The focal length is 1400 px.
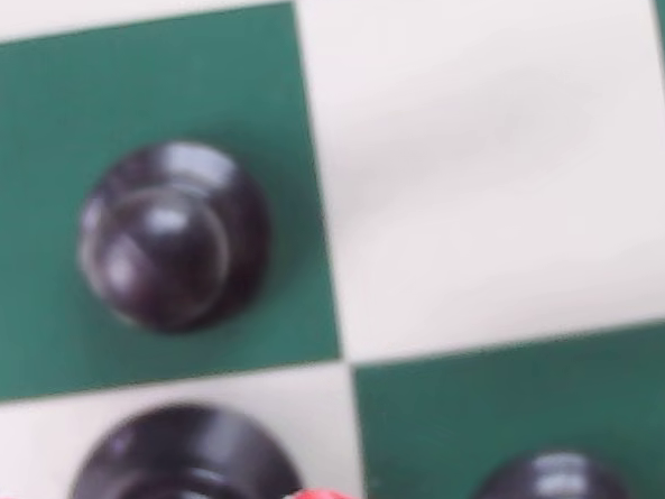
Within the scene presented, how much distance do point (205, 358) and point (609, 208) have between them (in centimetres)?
4.6

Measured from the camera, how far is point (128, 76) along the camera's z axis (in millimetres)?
141

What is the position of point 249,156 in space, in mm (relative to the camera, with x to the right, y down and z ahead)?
(-8, -10, 142)

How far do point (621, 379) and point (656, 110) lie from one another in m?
0.029

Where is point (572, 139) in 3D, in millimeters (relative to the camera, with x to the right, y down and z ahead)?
(26, -12, 144)

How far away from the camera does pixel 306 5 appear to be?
5.58 inches

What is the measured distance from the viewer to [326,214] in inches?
5.63

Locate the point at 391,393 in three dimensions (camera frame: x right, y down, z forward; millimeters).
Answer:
(6, 15, 144)

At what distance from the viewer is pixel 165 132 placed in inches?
5.57

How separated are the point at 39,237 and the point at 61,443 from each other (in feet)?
0.072

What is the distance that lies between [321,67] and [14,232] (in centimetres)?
3.6

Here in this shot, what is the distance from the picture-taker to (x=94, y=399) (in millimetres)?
143

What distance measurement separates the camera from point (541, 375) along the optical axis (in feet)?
0.477

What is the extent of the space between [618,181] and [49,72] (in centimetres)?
6.1

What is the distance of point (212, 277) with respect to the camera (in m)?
0.115

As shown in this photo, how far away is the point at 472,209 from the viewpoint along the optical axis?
14.4 centimetres

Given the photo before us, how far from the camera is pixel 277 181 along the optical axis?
142 mm
